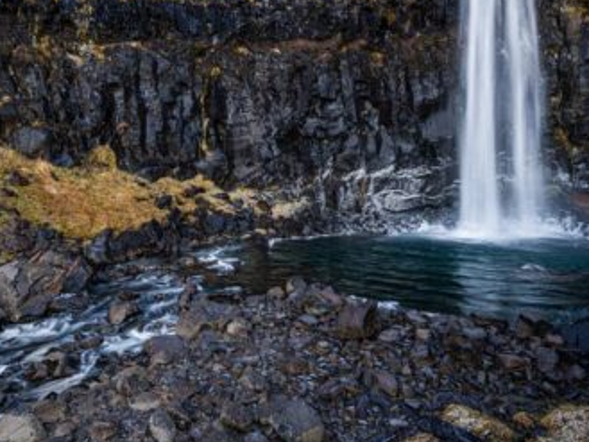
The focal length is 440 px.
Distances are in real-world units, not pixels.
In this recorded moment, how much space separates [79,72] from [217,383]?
24.3 metres

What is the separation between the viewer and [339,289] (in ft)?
50.4

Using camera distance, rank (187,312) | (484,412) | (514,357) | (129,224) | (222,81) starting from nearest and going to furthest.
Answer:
(484,412) < (514,357) < (187,312) < (129,224) < (222,81)

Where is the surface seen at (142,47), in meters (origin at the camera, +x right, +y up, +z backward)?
(-10.21, 11.69, -27.62)

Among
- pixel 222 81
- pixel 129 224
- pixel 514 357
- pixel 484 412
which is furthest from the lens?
pixel 222 81

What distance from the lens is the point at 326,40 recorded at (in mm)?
31795

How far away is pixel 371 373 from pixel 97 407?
15.6 ft

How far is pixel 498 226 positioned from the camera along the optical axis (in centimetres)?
2959

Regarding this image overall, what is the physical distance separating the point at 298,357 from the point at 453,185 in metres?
25.2

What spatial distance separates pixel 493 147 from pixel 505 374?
2507 centimetres

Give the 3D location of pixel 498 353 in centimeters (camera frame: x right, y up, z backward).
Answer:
(409, -256, -949)

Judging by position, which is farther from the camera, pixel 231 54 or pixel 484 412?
pixel 231 54

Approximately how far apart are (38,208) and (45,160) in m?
5.40

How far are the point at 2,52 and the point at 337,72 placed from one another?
2121 centimetres

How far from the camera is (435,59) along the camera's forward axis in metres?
31.4

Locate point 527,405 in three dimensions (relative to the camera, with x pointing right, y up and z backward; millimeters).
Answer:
(3847, -2970, -7972)

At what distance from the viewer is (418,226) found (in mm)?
31142

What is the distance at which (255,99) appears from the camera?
30.1m

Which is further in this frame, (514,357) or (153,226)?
(153,226)

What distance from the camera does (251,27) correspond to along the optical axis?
3035 centimetres

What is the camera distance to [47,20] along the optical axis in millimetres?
24877

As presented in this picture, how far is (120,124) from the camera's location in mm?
26792

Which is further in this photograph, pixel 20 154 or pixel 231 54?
pixel 231 54
